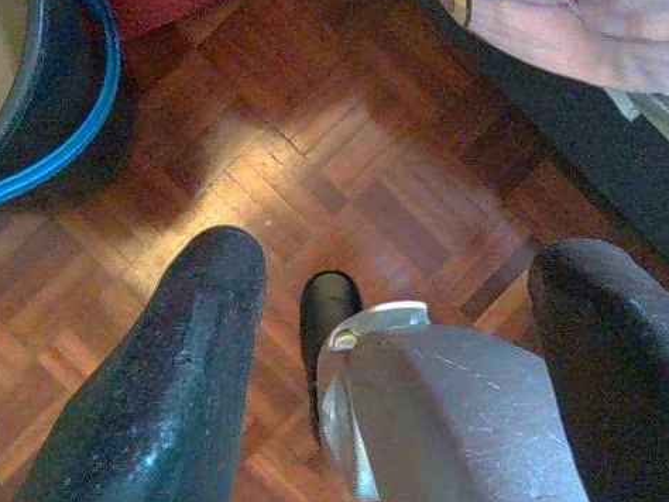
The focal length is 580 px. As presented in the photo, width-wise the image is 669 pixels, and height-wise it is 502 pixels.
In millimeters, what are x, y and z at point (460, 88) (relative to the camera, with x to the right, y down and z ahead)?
(145, -189, 648)

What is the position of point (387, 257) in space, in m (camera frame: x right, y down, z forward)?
(0.060, 0.006, 0.654)

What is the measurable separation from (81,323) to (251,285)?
24.68 inches

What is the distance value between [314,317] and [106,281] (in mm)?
237

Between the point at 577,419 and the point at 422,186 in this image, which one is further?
the point at 422,186

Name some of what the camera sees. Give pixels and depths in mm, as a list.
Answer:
- parquet floor (326, 165): 648 mm

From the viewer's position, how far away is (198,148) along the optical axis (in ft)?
2.117

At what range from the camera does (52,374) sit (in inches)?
25.56

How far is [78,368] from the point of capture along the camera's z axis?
65.1 centimetres

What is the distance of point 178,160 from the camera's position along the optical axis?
645 mm

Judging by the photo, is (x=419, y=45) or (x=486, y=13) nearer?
(x=486, y=13)

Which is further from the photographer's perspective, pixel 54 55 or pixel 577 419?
pixel 54 55

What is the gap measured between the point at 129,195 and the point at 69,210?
6.7 centimetres

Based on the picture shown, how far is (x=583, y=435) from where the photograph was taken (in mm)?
83

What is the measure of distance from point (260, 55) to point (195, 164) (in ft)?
0.471

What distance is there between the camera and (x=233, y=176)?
25.47 inches

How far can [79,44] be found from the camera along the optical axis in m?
0.421

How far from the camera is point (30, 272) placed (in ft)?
2.121
